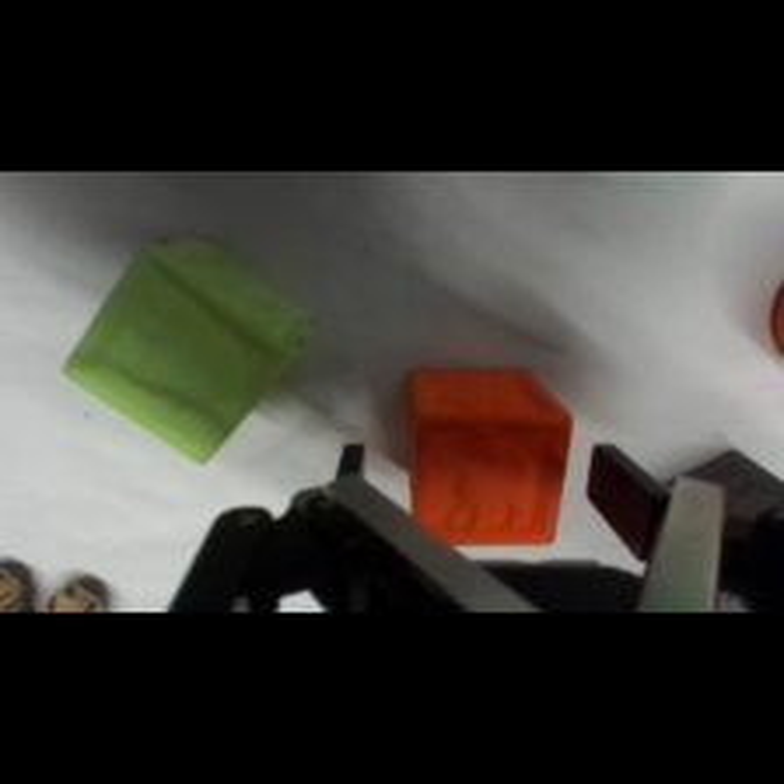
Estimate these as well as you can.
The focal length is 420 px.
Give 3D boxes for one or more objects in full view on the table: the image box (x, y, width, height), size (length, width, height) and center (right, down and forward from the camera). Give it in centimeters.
1. green cube: [66, 242, 249, 220]; [5.6, 5.4, 5.2]; [-6.7, -1.9, 15.9] cm
2. orange cube: [410, 371, 164, 175]; [5.6, 5.4, 5.2]; [3.4, 2.2, 17.4] cm

